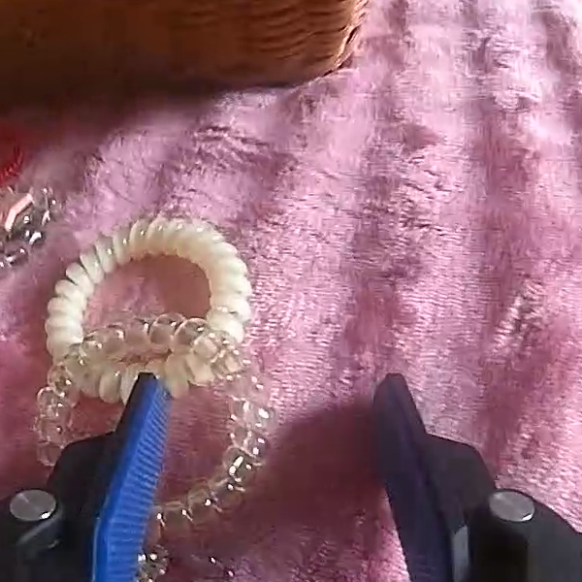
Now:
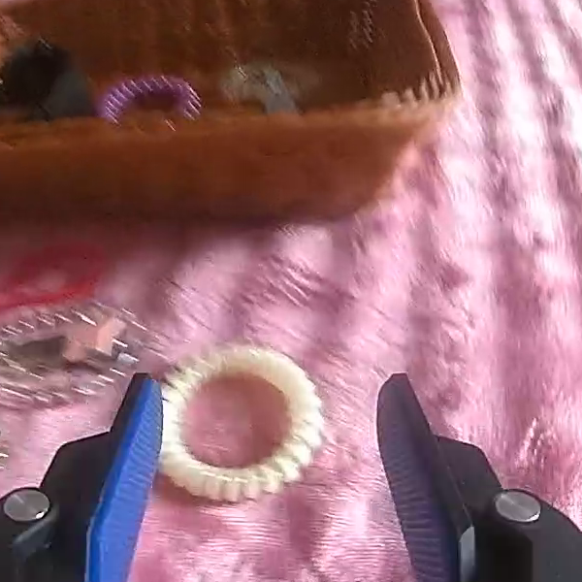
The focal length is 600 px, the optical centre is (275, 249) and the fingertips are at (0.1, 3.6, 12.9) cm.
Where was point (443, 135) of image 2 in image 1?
[414, 3]
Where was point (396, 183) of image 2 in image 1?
[354, 43]
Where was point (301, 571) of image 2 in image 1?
[203, 484]
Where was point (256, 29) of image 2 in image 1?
out of view
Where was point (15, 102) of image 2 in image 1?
out of view
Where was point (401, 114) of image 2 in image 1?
out of view
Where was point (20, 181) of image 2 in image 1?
out of view
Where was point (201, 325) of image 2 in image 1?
[119, 197]
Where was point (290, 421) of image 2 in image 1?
[211, 305]
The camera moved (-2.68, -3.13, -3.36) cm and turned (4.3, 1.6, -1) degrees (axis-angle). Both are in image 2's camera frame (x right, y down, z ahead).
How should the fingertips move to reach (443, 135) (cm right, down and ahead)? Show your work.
Match in image 1: (414, 3)
Lens distortion: too large to triangulate
Depth by eye ~ 28.8 cm
Right of the camera ~ 8.4 cm
Down from the camera ~ -5.7 cm
From the fingertips = (right, down, depth) - fingertips = (8.4, -5.7, 28.8) - (0.1, 3.6, 12.9) = (8.3, -9.3, 15.9) cm
Would closing now pinch that exact spot? no
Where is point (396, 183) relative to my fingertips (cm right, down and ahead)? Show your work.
Match in image 1: (354, 43)
Lens distortion: too large to triangulate
Depth by eye ~ 26.3 cm
Right of the camera = (x - centre x) * depth / focal length = (396 - 275) * 26.3 / 600 = 5.3 cm
Down from the camera = (y - centre y) * depth / focal length = (183 - 249) * 26.3 / 600 = -2.9 cm
From the fingertips = (right, down, depth) - fingertips = (5.3, -2.9, 26.3) - (0.1, 3.6, 12.9) = (5.2, -6.5, 13.4) cm
Would closing now pinch that exact spot? no
